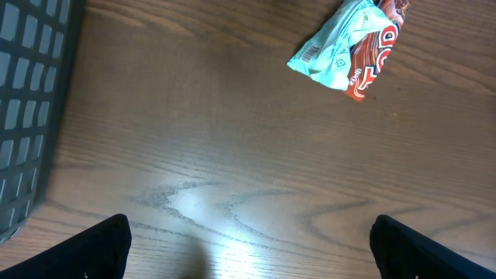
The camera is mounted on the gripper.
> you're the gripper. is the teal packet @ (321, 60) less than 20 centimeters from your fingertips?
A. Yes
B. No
B
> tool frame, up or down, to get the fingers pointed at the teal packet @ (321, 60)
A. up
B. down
A
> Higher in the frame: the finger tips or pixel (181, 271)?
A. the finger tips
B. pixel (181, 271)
A
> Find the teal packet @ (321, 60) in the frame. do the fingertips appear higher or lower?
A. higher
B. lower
B
